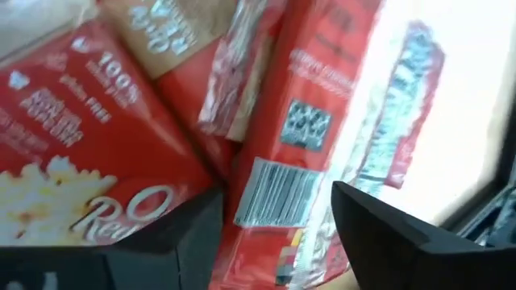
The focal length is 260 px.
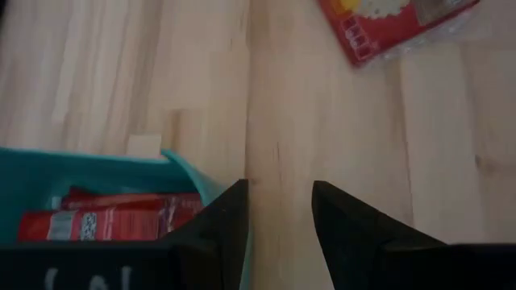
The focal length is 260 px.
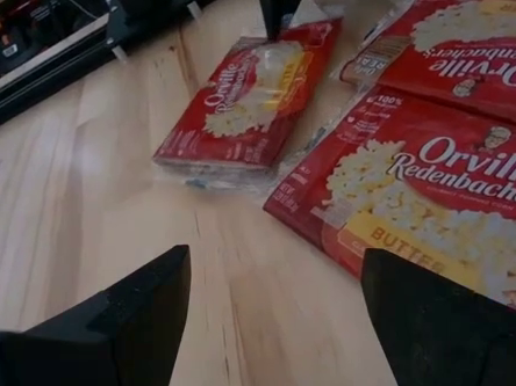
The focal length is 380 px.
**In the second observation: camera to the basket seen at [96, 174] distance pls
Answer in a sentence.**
It's roughly 240 millimetres from the lens.

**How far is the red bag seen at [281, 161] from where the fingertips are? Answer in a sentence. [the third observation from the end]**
Distance is 13 millimetres.

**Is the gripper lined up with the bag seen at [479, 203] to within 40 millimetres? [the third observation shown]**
No

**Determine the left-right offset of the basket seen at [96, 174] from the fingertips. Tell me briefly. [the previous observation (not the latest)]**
Something like 162 millimetres left.

